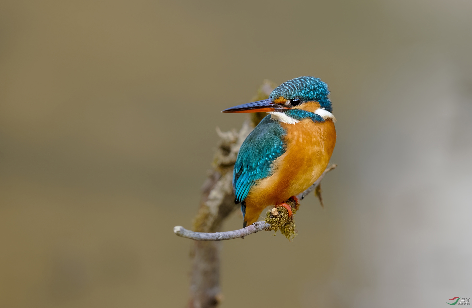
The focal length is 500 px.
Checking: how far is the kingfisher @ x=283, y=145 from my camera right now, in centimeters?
40.1

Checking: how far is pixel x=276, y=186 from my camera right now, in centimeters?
40.7

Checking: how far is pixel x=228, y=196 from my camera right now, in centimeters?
49.5

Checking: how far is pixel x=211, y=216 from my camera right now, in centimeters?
50.6

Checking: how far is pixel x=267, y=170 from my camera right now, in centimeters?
41.0

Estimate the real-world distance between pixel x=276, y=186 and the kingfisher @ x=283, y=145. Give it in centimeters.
3.4

